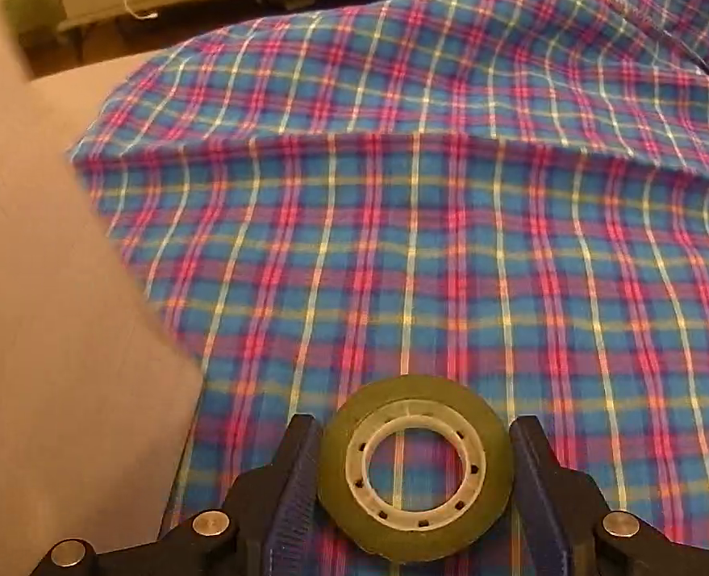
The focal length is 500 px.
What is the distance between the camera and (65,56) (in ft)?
4.525

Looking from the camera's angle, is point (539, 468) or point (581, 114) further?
point (581, 114)

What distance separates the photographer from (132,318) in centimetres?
10.0

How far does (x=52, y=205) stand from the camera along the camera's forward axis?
7.1 centimetres

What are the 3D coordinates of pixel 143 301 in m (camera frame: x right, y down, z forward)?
(-0.047, 0.003, 0.105)

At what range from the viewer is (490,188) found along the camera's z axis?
6.72 inches

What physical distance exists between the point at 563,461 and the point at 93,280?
4.69 inches

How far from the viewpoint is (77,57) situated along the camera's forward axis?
1309 millimetres

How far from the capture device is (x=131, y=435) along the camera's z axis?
0.101 meters

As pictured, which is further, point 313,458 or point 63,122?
point 63,122

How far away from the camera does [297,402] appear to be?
136 mm

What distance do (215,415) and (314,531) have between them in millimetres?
44

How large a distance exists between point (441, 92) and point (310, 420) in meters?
0.166

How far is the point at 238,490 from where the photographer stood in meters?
0.090

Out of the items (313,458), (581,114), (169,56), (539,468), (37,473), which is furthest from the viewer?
(169,56)

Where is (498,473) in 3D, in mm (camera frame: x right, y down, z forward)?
(33, 44, 108)

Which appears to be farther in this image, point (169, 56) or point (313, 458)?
point (169, 56)

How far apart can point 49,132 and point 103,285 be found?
3.2 cm

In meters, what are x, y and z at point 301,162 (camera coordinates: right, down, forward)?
(-0.020, -0.046, 0.180)

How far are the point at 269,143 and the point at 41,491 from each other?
5.64 inches

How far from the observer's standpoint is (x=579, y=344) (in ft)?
0.450

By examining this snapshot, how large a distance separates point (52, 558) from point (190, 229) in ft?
0.433

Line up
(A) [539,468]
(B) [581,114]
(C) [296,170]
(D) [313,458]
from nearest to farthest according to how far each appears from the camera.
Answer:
(A) [539,468]
(D) [313,458]
(C) [296,170]
(B) [581,114]
